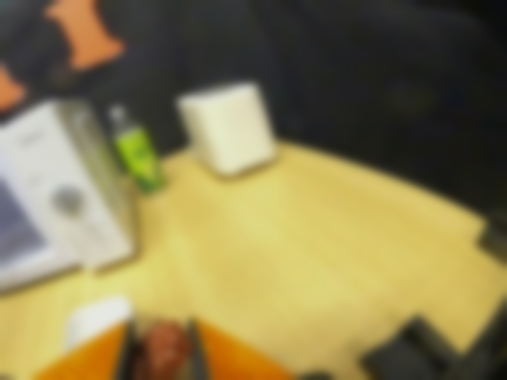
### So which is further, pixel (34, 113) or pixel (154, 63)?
Pixel (154, 63)

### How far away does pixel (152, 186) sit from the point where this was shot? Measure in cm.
47.5 centimetres

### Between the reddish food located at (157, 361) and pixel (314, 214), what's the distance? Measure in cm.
27.9 centimetres

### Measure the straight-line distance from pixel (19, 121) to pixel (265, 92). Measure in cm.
74.7 centimetres

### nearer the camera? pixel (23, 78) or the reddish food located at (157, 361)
The reddish food located at (157, 361)

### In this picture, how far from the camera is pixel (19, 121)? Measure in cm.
18.4 centimetres

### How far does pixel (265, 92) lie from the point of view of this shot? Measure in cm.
81.8 centimetres

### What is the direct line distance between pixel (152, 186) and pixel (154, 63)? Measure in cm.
43.8 centimetres

